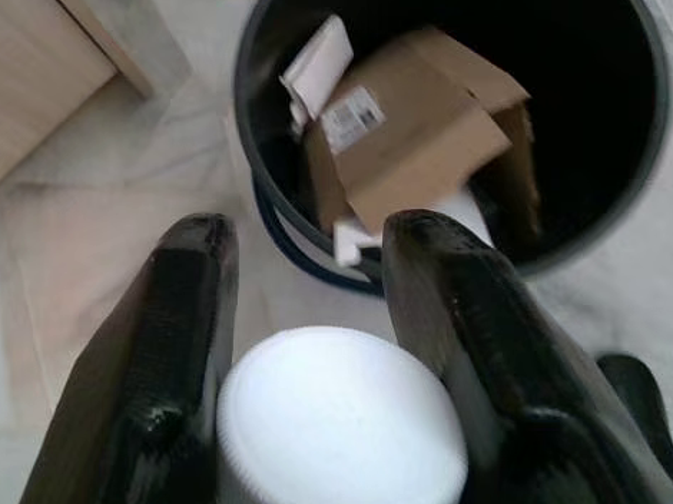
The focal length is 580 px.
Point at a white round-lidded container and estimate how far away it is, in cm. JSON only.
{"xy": [342, 425], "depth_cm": 6.3}
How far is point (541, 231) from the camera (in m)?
0.414
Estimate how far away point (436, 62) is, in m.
0.465
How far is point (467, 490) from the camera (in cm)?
6.2
